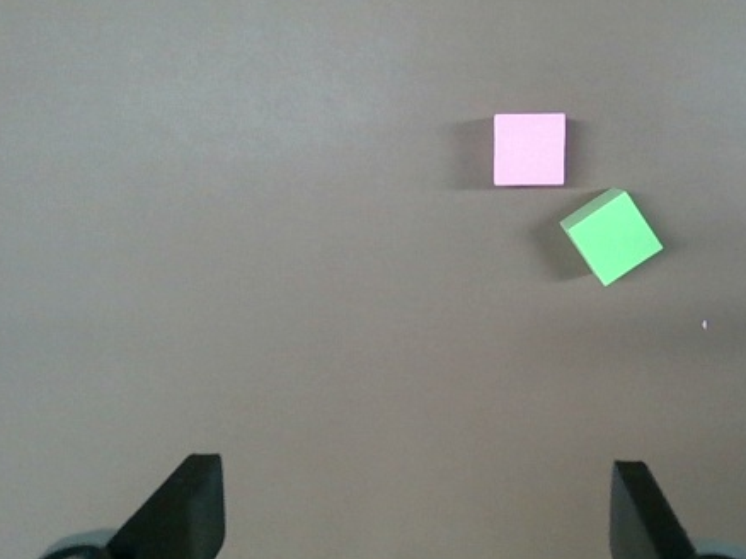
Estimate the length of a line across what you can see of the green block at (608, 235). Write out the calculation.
Real size ≈ 6.3 cm
Edges: (580, 255), (641, 214)
Apparent size = √((641 − 580)² + (255 − 214)²) = 73 px
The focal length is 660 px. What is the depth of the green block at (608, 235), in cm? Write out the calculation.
Depth = focal length × real size ÷ apparent size = 660 × 6.3 ÷ 73 = 57.0 cm
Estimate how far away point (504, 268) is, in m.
0.642
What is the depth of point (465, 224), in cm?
63.7
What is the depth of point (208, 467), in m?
0.144
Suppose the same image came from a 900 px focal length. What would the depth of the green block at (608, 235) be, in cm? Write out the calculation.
Depth = focal length × real size ÷ apparent size = 900 × 6.3 ÷ 73 = 77.7 cm
